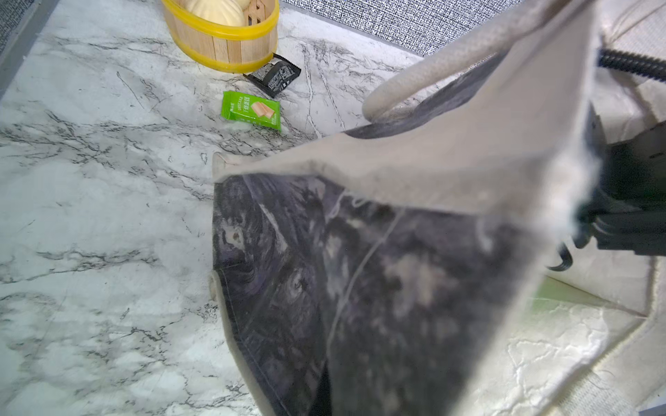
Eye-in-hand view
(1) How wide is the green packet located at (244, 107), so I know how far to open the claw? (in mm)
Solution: 40 mm
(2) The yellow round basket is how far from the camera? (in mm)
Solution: 329 mm
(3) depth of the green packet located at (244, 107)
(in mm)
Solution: 335 mm
